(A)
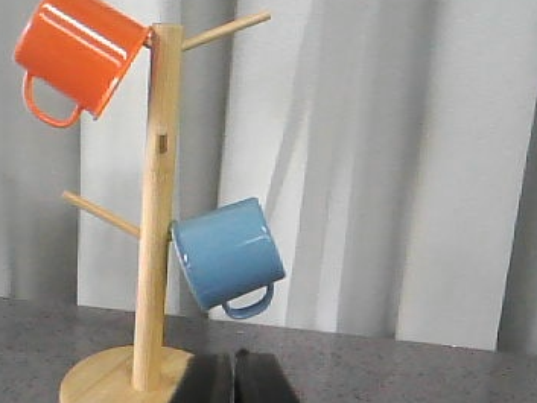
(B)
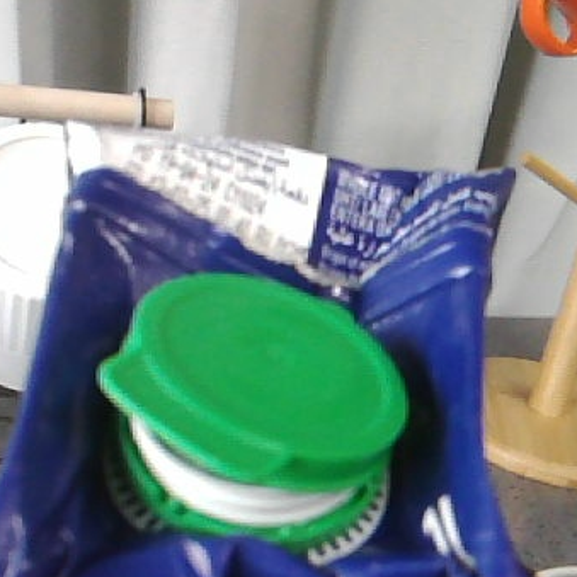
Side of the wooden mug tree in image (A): left.
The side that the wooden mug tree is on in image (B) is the right.
